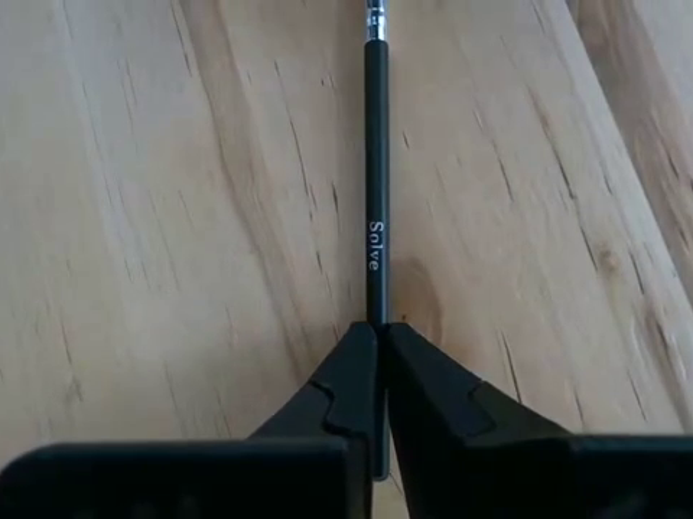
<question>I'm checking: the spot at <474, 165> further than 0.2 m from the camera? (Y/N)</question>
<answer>N.</answer>
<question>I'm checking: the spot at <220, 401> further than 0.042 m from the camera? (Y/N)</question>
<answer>Y.</answer>
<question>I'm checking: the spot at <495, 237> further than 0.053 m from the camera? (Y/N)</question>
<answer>Y.</answer>
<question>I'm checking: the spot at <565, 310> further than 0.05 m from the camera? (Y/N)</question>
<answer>Y.</answer>
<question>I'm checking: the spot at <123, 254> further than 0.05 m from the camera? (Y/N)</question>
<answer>Y.</answer>
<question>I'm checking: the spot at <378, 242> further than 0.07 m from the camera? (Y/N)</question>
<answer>Y.</answer>
